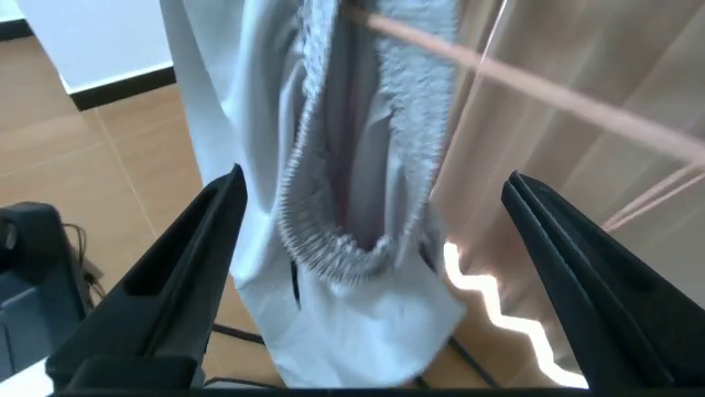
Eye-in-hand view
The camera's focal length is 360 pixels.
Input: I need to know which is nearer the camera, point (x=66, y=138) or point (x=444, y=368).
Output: Point (x=444, y=368).
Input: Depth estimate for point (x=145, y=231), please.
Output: 54.3 inches.
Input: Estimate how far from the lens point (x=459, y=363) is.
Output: 41.5 inches.
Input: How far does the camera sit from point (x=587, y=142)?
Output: 23.2 inches.
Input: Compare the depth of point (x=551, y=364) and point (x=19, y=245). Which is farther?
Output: Point (x=551, y=364).
